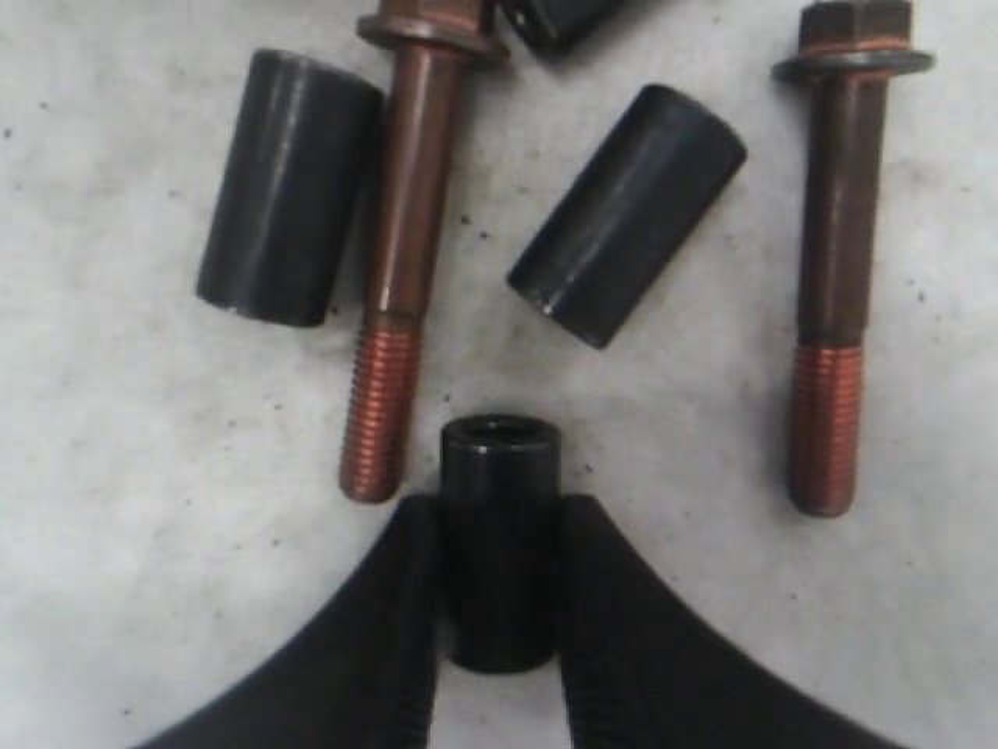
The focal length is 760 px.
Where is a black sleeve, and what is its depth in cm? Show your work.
Position in the image: (499, 468)
Endpoints: (499, 414), (499, 671)
Apparent span = 671 - 414 = 257 px
Actual span ≈ 3.5 cm
Distance = focal length × actual span / apparent span = 760 × 3.5 / 257 = 10.4 cm
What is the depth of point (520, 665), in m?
0.106
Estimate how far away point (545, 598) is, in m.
0.108
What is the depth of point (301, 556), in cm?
12.0
